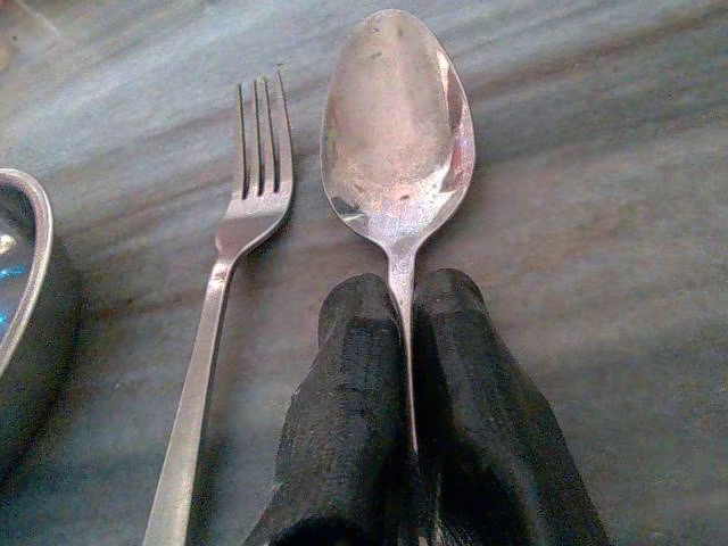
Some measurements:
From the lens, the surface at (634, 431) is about 3.1 inches away.
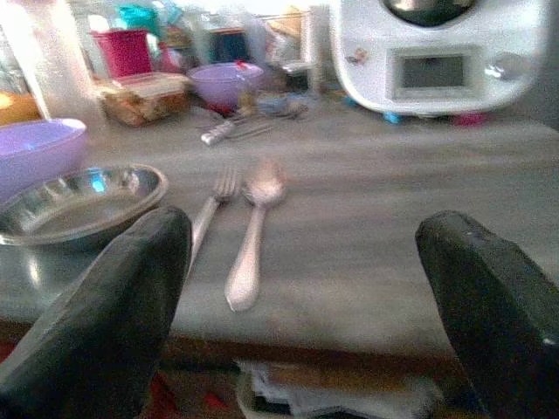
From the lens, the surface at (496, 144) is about 16.4 inches away.
